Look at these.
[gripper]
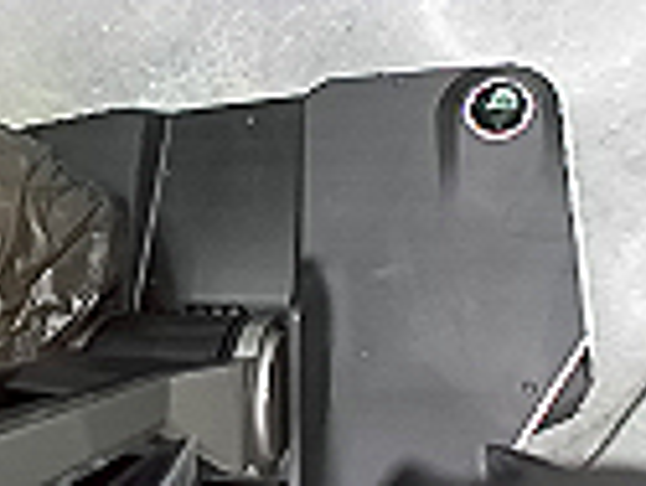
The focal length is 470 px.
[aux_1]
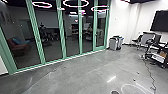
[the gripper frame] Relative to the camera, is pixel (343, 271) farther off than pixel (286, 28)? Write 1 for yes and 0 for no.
0
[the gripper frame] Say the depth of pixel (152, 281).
~0.447 meters.
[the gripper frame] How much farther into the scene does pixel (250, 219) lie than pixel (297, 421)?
~0.082 meters.
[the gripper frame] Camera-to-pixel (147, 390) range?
~0.227 meters.
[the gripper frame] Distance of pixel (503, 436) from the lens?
~0.371 meters.
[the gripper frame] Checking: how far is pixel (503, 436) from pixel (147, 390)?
~0.277 meters.
